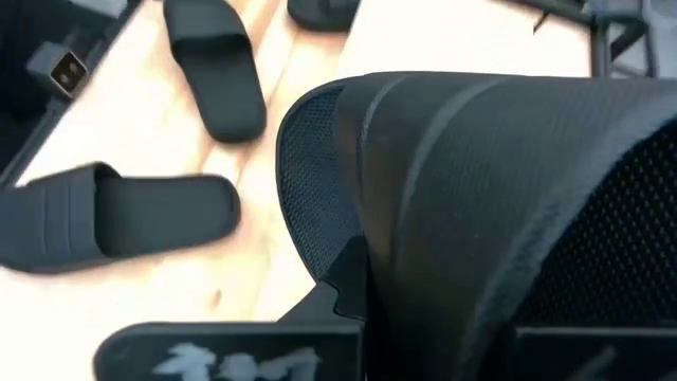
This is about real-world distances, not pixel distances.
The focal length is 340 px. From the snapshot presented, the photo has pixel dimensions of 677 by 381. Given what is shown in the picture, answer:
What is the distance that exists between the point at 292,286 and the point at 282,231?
0.067 meters

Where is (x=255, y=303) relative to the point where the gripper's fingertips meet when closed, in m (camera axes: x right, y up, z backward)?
(-0.108, -0.108, -0.277)

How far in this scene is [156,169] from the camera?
16.72 inches

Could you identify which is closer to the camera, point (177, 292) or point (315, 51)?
point (177, 292)

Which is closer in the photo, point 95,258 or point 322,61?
point 95,258

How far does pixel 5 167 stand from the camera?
395 millimetres

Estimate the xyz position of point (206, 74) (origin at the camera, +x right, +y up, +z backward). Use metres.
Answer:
(-0.179, 0.155, -0.449)

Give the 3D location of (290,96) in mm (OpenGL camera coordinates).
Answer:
(-74, 136, -489)

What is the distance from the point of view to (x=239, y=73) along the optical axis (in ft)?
1.505

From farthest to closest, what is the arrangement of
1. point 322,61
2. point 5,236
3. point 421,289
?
point 322,61, point 5,236, point 421,289

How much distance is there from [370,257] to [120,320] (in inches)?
15.25

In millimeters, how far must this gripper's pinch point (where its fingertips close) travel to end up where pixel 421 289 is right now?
41

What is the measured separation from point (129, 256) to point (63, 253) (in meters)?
0.056

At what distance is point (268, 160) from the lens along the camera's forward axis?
0.449m

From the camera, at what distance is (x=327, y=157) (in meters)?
0.139

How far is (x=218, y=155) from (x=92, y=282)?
200 millimetres

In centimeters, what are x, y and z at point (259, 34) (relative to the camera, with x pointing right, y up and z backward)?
(-12.6, 24.1, -52.0)

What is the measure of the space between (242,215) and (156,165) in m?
0.128

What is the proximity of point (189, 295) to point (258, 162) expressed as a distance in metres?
0.180

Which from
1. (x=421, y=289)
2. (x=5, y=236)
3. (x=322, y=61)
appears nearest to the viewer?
(x=421, y=289)

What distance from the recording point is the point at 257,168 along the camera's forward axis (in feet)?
1.453

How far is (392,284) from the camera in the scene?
7.9 cm

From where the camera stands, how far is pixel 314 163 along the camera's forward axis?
0.463ft

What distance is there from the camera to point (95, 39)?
0.463 meters

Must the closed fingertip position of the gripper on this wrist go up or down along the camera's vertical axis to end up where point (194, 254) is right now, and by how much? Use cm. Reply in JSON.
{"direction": "down", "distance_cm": 5.5}

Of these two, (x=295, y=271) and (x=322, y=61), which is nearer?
(x=295, y=271)

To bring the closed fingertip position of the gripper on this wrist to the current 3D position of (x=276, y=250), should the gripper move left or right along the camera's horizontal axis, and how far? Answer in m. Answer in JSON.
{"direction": "left", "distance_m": 0.089}
